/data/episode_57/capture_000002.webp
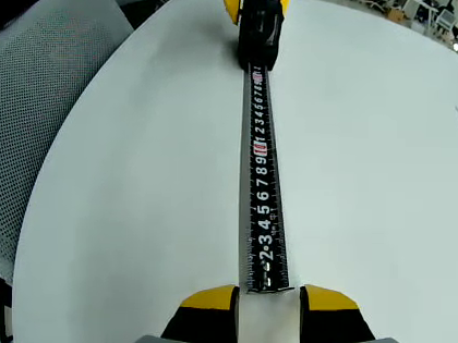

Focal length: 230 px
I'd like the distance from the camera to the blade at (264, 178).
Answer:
In camera coordinates, the blade at (264, 178) has a depth of 16 centimetres.
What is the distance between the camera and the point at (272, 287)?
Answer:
The depth at the point at (272, 287) is 12 centimetres.
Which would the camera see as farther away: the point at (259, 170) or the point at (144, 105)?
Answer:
Ranking the point at (259, 170) and the point at (144, 105) by depth, the farther comes out as the point at (144, 105).
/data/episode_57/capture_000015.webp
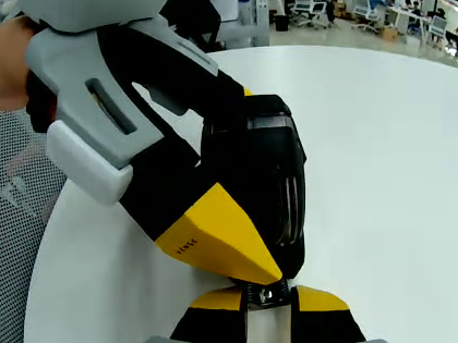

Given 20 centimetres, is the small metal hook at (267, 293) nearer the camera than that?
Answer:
yes
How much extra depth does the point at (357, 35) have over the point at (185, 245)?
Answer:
Seen from the camera, the point at (357, 35) lies further off than the point at (185, 245) by about 299 centimetres.
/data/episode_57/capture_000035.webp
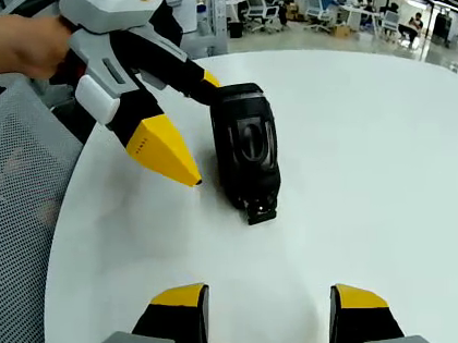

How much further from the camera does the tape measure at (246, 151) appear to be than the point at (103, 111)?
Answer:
The difference in camera distance, the tape measure at (246, 151) minus the point at (103, 111), is 5 centimetres.
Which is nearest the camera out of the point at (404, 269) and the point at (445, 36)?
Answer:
Out of the point at (404, 269) and the point at (445, 36), closest to the camera is the point at (404, 269).
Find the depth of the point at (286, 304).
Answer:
The distance from the camera to the point at (286, 304) comes out to 14 centimetres.
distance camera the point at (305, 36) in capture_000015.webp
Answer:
In camera coordinates, the point at (305, 36) in capture_000015.webp has a depth of 302 centimetres.
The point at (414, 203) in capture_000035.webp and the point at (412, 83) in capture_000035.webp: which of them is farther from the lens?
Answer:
Given the point at (414, 203) in capture_000035.webp and the point at (412, 83) in capture_000035.webp, the farther one from the lens is the point at (412, 83) in capture_000035.webp.
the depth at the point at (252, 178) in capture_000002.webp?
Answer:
The camera is separated from the point at (252, 178) in capture_000002.webp by 16 centimetres.
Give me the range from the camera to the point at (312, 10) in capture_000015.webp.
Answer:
The distance from the camera to the point at (312, 10) in capture_000015.webp comes out to 336 centimetres.
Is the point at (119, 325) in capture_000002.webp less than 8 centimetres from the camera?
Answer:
no
